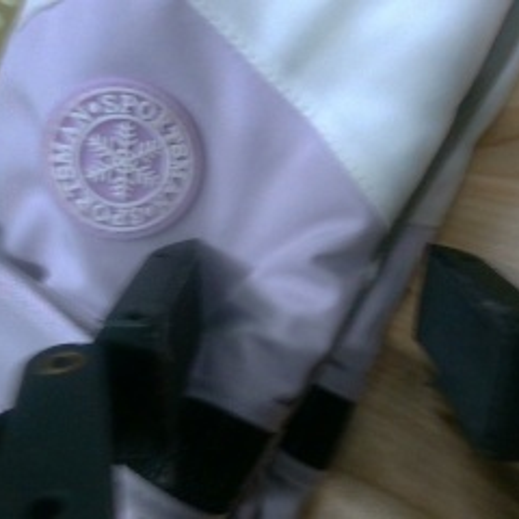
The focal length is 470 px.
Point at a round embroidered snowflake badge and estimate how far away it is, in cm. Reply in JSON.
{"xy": [122, 135], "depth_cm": 9.9}
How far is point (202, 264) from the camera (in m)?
0.105
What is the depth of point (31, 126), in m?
0.106
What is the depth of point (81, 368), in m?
0.067
